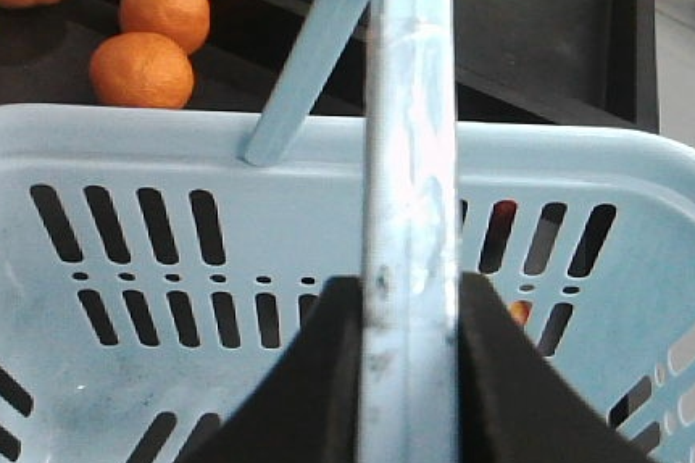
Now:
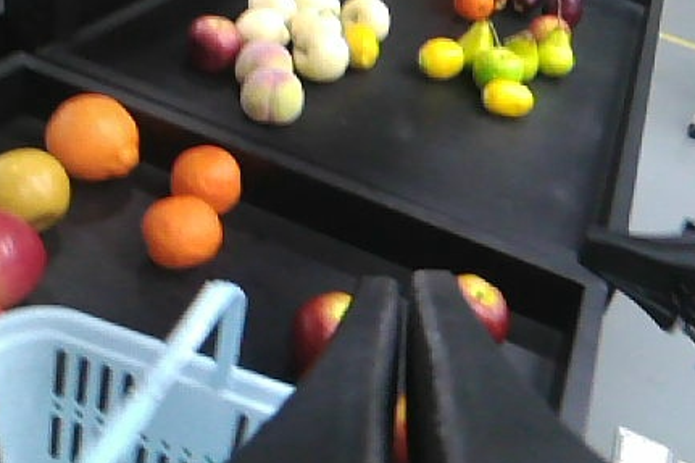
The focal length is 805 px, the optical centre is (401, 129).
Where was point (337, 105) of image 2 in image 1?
out of view
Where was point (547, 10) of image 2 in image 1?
out of view
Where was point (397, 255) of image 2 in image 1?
hidden
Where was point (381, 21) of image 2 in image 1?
out of view
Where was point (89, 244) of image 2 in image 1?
[17, 87]
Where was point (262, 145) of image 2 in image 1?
out of view
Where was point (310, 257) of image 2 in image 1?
hidden
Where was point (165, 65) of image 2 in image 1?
out of view
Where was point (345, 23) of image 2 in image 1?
out of view
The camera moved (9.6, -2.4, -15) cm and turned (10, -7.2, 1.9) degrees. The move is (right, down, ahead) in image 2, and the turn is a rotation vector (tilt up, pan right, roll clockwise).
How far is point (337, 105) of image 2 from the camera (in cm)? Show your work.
Same point in image 1: out of view, so can't triangulate
Depth ≈ 113.6 cm
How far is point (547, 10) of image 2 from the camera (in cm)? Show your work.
Same point in image 1: out of view, so can't triangulate
Depth ≈ 151.4 cm
